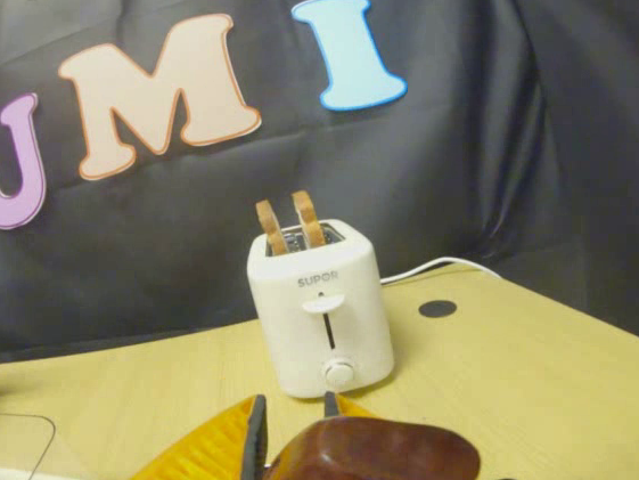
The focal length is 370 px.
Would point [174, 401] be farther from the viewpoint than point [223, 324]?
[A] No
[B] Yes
[A] No
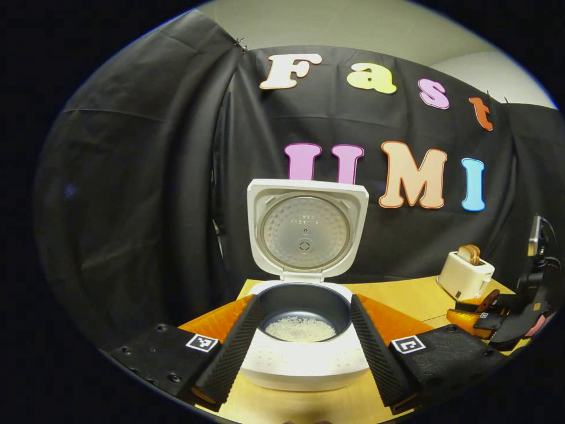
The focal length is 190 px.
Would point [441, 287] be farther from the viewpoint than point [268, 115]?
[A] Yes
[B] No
[B] No
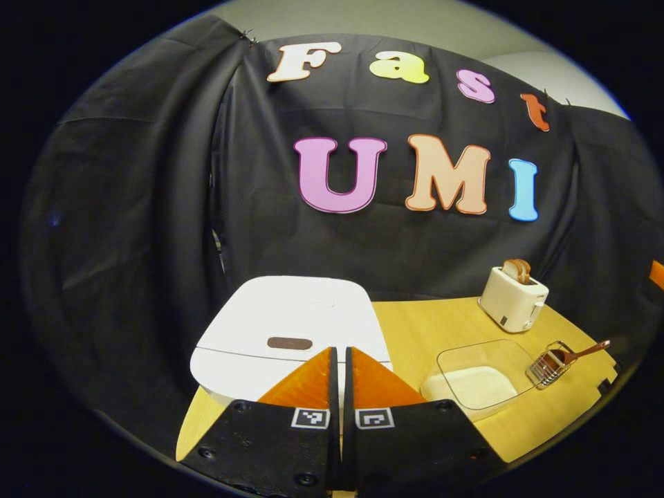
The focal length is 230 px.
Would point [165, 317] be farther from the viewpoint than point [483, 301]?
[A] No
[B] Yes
[A] No
